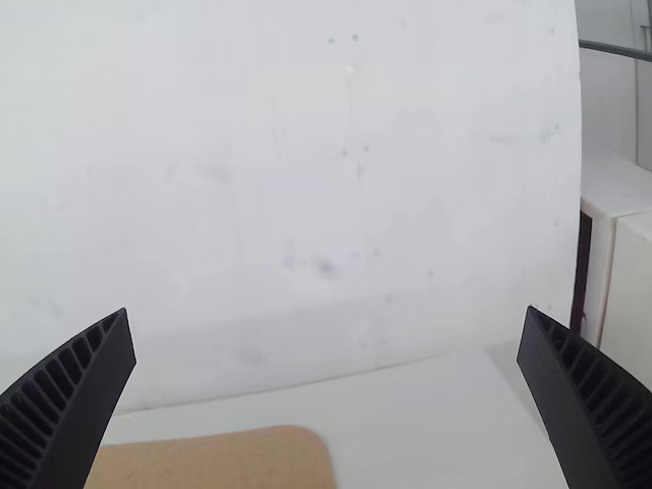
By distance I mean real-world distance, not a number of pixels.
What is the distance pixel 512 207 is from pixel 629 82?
2.699 feet

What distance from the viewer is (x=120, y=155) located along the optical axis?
0.692m

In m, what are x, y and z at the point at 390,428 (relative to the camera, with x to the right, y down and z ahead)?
(0.050, 0.151, 0.473)

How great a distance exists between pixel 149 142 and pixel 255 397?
368 millimetres

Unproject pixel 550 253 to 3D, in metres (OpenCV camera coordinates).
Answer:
(0.364, -0.007, 0.880)

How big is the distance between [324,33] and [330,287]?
0.365 metres

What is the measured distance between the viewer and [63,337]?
79.0 cm

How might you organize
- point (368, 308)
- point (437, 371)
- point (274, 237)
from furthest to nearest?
point (368, 308) > point (274, 237) > point (437, 371)

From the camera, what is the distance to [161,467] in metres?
0.443

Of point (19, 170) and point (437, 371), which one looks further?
point (19, 170)

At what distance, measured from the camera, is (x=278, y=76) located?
689 mm

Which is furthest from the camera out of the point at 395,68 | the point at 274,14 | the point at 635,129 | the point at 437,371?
the point at 635,129

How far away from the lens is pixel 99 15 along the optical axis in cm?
60.8

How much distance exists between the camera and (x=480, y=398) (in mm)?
493

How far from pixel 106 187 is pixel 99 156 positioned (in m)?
0.046

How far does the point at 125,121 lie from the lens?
67.5cm

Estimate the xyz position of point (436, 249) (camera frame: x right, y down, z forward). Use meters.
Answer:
(0.153, -0.012, 0.828)

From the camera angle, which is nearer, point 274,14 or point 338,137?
point 274,14

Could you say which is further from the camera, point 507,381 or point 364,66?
point 364,66

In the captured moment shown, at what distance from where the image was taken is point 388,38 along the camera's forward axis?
0.691 metres

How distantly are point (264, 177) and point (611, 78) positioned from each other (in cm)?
106.9

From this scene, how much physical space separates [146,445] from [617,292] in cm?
80.6

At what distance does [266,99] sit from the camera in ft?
2.292
